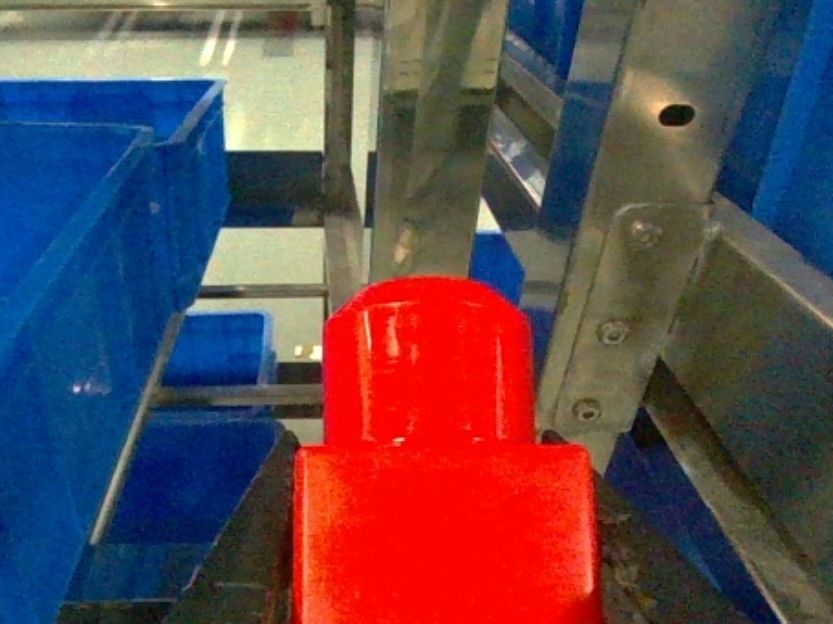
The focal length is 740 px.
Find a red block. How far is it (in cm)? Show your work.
Pixel: (447, 590)
Endpoints: (295, 514), (594, 514)
Apparent span = 594 - 295 = 299 px
Real span ≈ 3.1 cm
Depth = focal length · real span / apparent span = 740 · 3.1 / 299 = 7.7 cm
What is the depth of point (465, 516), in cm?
7.4
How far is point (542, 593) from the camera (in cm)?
7.3
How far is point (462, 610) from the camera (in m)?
0.072
